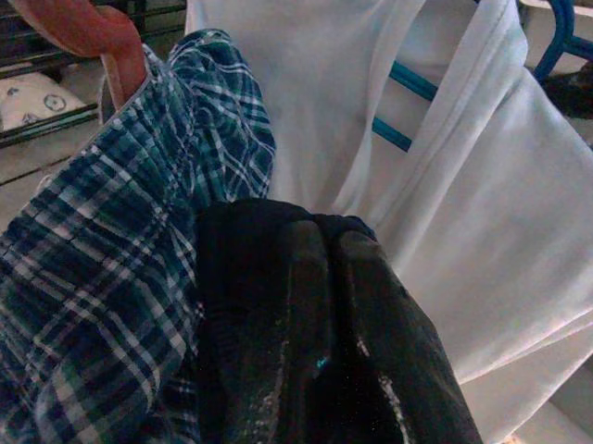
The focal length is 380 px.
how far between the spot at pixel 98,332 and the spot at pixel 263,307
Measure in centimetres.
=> roughly 5.4 cm
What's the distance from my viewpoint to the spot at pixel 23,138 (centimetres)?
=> 96.6 cm.
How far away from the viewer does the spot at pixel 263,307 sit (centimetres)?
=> It's about 6.7 cm away.
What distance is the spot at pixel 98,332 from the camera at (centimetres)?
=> Somewhere near 9.5 cm.
